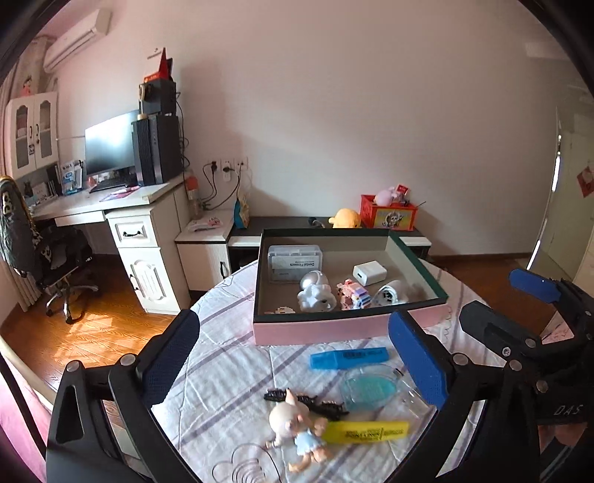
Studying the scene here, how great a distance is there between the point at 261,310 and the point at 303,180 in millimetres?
1209

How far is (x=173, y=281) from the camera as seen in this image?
111.0cm

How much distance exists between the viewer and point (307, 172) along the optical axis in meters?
1.365

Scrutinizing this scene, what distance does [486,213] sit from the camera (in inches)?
60.11

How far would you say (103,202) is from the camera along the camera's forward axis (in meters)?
0.834

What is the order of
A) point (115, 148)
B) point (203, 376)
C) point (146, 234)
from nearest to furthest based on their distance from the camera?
point (203, 376) → point (146, 234) → point (115, 148)

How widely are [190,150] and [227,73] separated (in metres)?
0.538

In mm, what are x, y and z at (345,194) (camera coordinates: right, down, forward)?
(345, -330, 1439)

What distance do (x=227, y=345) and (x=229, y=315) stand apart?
0.181 feet

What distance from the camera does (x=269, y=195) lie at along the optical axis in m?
1.423

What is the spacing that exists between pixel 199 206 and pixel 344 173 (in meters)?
0.940

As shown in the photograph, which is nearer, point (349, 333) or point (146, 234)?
point (349, 333)

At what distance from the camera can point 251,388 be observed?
0.222 metres

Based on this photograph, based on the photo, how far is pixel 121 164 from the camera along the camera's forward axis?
109.4 centimetres

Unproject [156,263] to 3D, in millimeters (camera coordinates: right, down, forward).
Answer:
(-680, 92, 1004)

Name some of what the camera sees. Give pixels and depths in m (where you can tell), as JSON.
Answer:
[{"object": "clear plastic case", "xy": [295, 260]}, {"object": "small doll", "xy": [297, 424], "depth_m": 0.158}, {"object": "pink-sided box", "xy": [334, 329], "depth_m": 0.273}, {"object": "white charger", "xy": [369, 274], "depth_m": 0.378}, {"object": "blue highlighter", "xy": [349, 359], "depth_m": 0.247}, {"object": "black hair clip", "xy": [304, 401]}]

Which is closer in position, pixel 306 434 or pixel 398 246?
pixel 306 434

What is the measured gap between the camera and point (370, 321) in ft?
0.894
